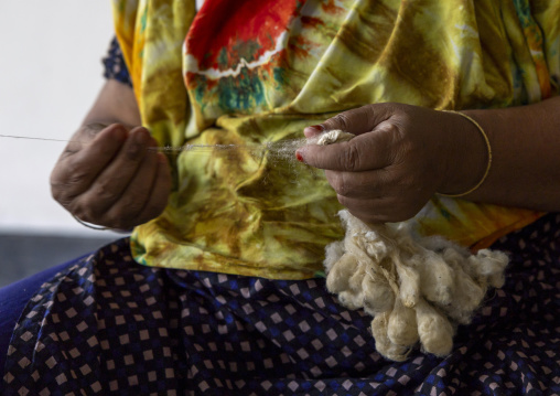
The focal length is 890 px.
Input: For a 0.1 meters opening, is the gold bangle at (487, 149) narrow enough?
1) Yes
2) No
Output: 1)
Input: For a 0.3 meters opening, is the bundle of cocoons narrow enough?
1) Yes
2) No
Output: 1)
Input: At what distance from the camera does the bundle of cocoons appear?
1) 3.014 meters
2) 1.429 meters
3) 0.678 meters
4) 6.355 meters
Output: 3)
